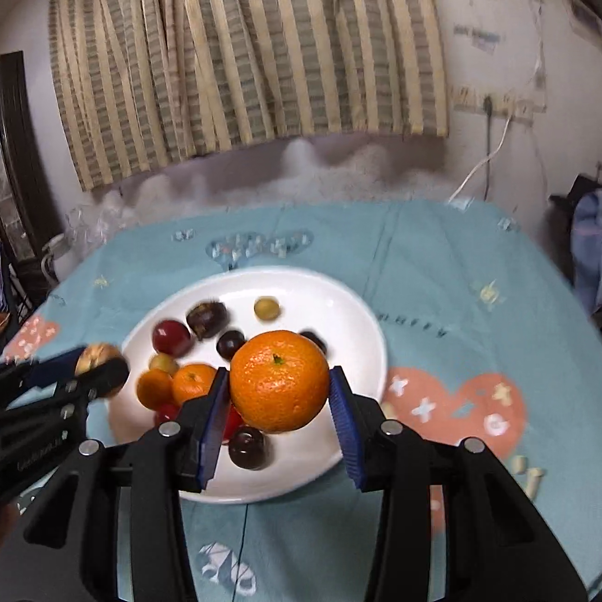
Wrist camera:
Prompt: Suppose someone stood far beyond both objects, looking straight back toward the camera. Which would be nearer to them, the orange @ (x=279, y=379) or the dark fruit @ (x=230, y=341)?
Response: The dark fruit.

Prompt: In a depth map where nearer surfaces are rendered brighter, which of the dark fruit @ (x=230, y=341) or the orange @ (x=279, y=379) would appear darker?
Response: The dark fruit.

